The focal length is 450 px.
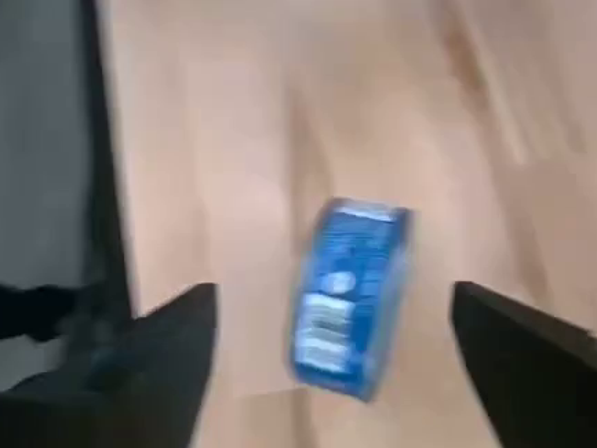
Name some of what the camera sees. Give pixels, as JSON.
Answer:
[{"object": "tin", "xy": [348, 319]}]

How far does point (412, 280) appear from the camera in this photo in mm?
238

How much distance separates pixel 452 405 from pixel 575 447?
0.170 meters

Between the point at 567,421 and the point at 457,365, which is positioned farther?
the point at 457,365

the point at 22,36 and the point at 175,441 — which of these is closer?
the point at 175,441

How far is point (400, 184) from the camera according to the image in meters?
0.249

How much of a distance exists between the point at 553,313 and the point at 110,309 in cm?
24.7

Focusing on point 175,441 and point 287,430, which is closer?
point 175,441

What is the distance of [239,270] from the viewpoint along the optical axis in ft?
0.855

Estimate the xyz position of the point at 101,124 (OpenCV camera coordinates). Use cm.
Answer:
(-13.4, -6.7, 30.2)

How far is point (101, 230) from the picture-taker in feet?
0.938

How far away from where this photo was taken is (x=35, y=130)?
141.9 centimetres

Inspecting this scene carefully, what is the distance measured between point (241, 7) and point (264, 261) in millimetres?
169

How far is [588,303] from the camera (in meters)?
0.217

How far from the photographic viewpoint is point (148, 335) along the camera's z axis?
7.5 cm

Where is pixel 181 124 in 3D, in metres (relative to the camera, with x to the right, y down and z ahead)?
(-0.076, -0.064, 0.289)

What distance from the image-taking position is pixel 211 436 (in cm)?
24.6

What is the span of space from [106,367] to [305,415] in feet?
0.634
